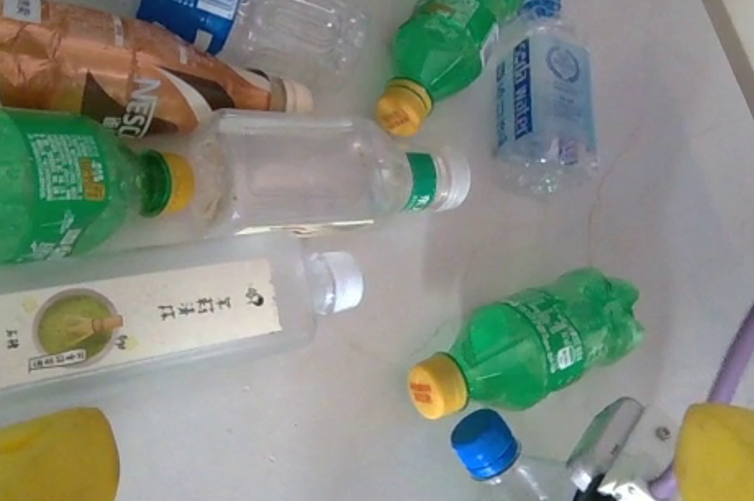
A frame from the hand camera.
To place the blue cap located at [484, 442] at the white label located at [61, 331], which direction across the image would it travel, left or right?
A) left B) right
A
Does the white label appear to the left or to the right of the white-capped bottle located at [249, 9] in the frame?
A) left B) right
A
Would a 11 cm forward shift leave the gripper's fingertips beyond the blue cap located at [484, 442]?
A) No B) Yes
A
